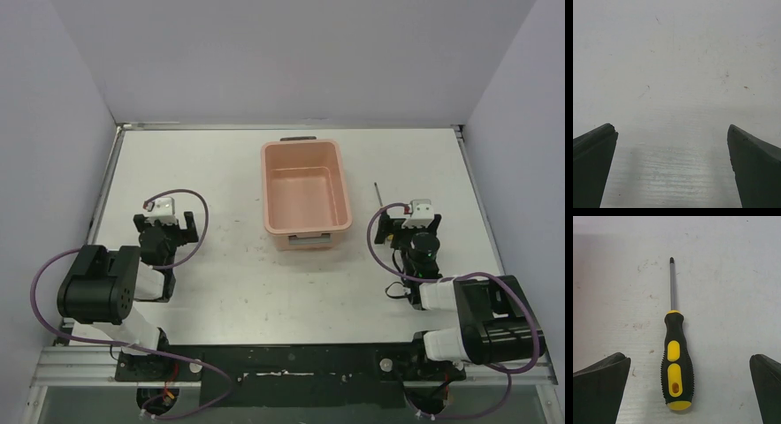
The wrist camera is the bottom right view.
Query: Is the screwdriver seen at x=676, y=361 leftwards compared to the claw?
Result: yes
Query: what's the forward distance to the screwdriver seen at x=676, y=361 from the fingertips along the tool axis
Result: about 20 mm
